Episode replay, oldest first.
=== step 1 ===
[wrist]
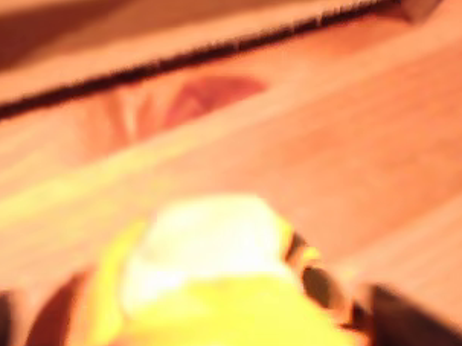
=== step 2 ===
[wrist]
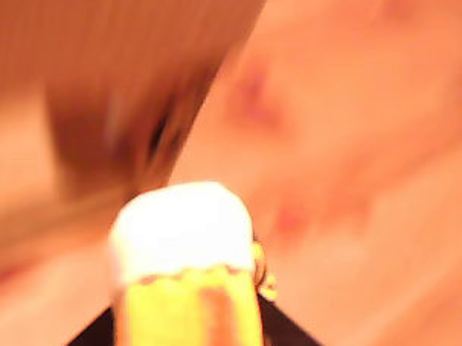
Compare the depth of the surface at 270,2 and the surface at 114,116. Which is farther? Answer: The surface at 270,2.
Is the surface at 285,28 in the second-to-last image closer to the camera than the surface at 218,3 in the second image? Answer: Yes.
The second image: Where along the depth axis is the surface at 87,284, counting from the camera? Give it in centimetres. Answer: 29.5 cm.
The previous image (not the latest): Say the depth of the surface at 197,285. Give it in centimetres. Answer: 10.1 cm.
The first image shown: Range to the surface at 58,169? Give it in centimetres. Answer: 15.3 cm.
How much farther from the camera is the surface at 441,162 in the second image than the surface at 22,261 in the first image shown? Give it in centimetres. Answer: 29.2 cm.
